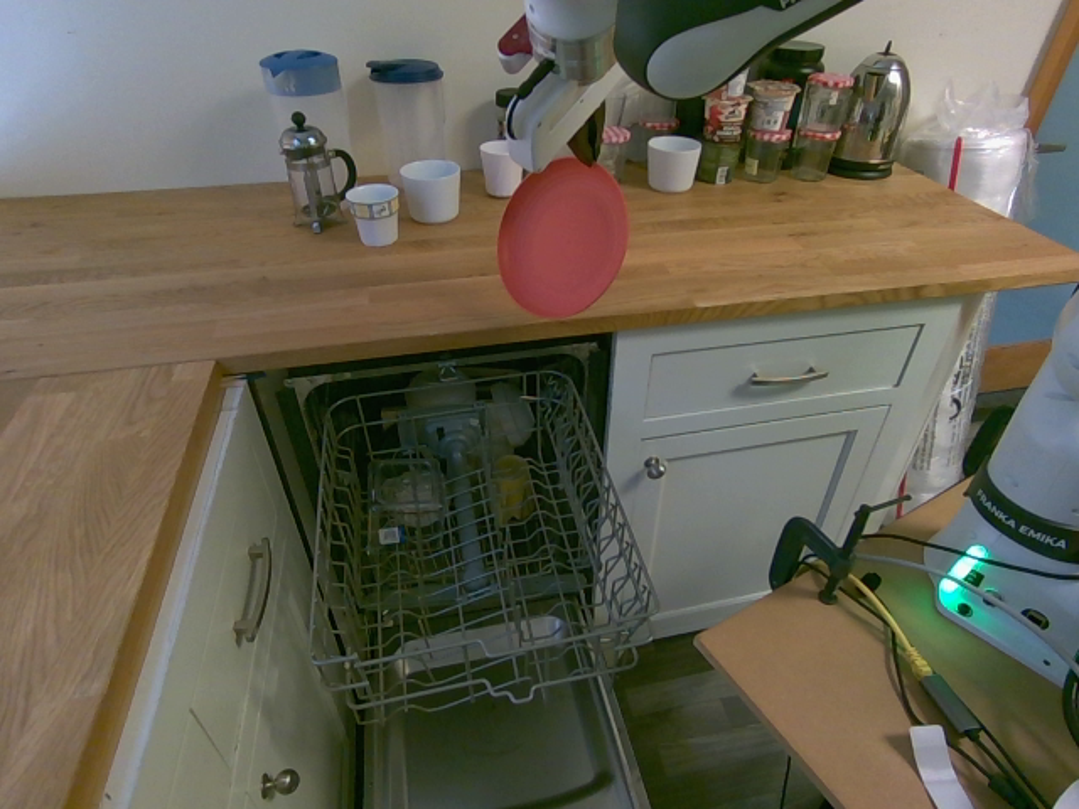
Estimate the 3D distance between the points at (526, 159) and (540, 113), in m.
0.050
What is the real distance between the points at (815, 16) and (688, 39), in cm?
8.4
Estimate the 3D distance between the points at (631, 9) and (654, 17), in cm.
2.0
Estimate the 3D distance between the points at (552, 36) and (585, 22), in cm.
3.3
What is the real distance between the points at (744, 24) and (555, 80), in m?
0.207
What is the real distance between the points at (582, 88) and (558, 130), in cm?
4.4
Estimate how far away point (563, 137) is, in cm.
66.3
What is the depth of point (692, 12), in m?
0.440
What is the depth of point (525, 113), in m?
0.604
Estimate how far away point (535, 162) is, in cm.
65.1
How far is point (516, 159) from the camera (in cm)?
65.7
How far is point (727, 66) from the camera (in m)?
0.473
